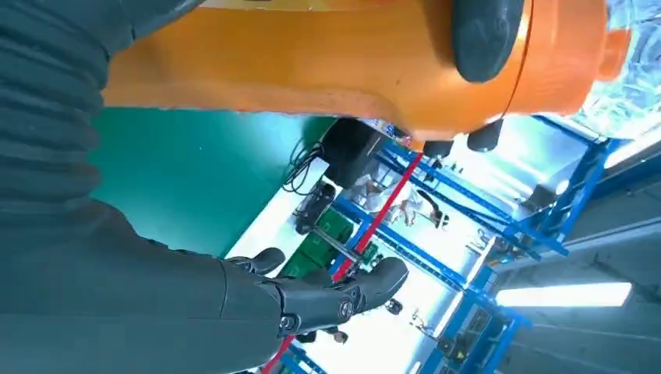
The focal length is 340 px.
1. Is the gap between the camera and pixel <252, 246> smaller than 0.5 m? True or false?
false
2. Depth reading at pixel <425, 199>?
3.7 m
